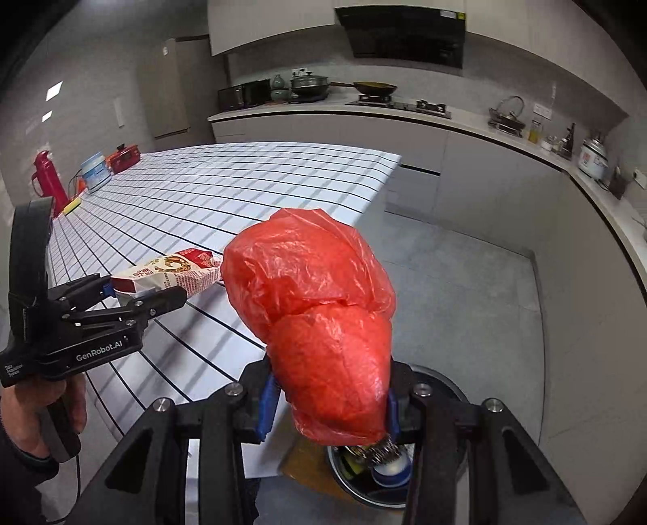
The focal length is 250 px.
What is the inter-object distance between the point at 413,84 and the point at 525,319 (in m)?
1.870

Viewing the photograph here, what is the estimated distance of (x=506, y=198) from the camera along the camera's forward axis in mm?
1251

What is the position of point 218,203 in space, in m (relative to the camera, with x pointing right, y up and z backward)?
(-0.182, 0.127, -0.381)

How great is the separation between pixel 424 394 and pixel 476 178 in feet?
5.494

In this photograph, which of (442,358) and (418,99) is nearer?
(442,358)

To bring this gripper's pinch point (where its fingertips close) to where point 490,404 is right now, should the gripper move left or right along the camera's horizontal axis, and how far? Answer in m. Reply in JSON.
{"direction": "right", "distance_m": 0.055}

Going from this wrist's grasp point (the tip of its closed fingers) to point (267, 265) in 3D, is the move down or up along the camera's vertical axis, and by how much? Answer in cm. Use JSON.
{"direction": "up", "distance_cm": 4.2}

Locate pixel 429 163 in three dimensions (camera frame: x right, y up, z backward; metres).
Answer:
(0.674, 0.746, -1.389)

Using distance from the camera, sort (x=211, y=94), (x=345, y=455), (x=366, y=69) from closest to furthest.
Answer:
(x=345, y=455)
(x=366, y=69)
(x=211, y=94)

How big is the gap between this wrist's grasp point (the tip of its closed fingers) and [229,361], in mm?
110

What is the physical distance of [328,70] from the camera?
5.243ft

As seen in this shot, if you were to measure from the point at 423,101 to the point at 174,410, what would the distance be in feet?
6.456

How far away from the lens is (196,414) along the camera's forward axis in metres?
0.068

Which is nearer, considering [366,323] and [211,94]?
[366,323]

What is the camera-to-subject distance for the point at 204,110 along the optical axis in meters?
1.837

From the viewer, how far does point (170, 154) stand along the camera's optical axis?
2.402 ft

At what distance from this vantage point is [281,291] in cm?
9.5

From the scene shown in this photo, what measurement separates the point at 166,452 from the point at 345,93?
2412mm

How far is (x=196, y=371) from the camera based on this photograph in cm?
18.4

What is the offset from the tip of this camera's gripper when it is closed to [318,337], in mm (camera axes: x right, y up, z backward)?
(-4, 15, 42)

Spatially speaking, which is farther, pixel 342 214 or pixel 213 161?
pixel 213 161

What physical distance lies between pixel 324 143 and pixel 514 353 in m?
1.818

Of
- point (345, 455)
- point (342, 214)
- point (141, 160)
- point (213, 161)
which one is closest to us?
point (342, 214)

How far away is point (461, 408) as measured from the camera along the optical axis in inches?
2.69

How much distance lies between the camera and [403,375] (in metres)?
0.088

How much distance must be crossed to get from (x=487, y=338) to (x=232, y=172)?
1311 millimetres

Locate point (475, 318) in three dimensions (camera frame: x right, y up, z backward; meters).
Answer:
(0.807, -0.214, -1.155)
